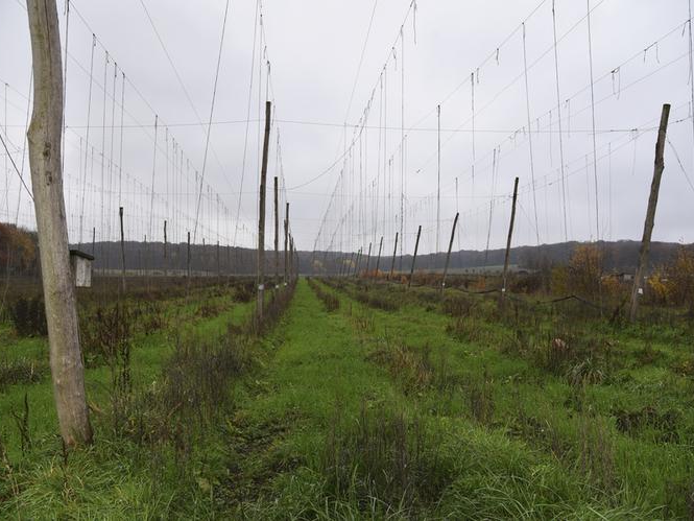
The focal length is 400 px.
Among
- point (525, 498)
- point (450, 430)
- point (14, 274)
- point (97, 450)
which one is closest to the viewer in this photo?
point (525, 498)

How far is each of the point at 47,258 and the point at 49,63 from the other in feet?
5.14

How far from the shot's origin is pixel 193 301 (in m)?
19.1

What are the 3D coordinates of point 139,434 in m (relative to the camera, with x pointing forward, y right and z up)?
(3.53, -1.85, -1.55)

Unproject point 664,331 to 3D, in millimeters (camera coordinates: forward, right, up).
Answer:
(9801, 7658, -1723)

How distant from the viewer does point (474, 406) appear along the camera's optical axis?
15.3ft

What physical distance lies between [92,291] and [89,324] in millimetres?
9574

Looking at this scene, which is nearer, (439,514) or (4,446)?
(439,514)

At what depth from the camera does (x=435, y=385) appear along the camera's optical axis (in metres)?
5.94

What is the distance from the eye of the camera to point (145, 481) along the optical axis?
9.57 ft

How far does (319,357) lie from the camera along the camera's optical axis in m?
8.16

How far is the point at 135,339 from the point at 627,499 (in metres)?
9.42

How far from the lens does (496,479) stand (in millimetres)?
2922

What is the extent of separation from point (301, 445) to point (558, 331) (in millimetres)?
7050

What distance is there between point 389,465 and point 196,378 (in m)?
2.87

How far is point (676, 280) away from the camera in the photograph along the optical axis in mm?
16449

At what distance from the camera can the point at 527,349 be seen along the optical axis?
25.9 feet

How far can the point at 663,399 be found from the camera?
5.39m

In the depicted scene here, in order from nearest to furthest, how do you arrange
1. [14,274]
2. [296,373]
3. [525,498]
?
[525,498], [296,373], [14,274]

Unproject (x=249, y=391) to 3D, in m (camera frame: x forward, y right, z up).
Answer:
(6.06, -1.48, -1.99)

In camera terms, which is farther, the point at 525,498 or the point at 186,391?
the point at 186,391

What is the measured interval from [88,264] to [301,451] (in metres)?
22.1

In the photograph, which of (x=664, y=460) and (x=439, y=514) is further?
(x=664, y=460)
